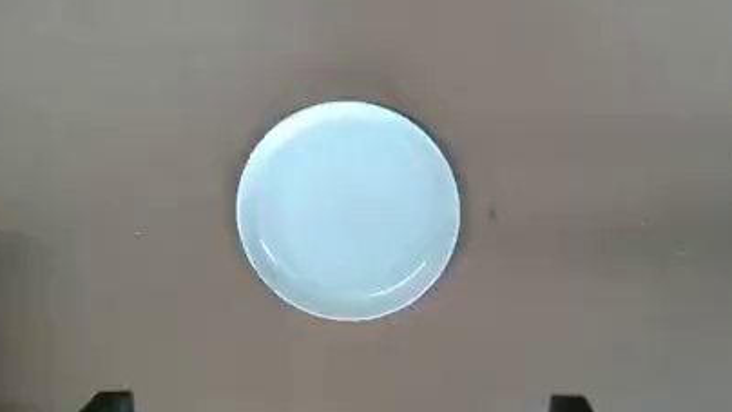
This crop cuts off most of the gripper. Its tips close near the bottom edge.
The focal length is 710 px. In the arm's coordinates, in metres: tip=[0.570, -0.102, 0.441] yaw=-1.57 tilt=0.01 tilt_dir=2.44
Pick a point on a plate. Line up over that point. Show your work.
Plate: pixel (346, 198)
Going straight down, the gripper lands at: (386, 168)
Offset right in the image ≈ -0.033 m
Offset up in the image ≈ -0.025 m
Image right, in the arm's axes = (cos(yaw), sin(yaw)) = (cos(-1.57), sin(-1.57)) = (0.001, -1.000)
Image up, in the arm's axes = (-sin(yaw), cos(yaw)) = (1.000, 0.001)
Move = offset right * image right + offset up * image up = -0.033 * (0.001, -1.000) + (-0.025) * (1.000, 0.001) = (-0.025, 0.033) m
Goal = tip + move = (0.570, -0.102) + (-0.025, 0.033) = (0.545, -0.069) m
Length of the move = sqrt((-0.025)^2 + 0.033^2) = 0.041 m
Lined up before moving (within 0.02 m)? 0.041 >= 0.02, so no
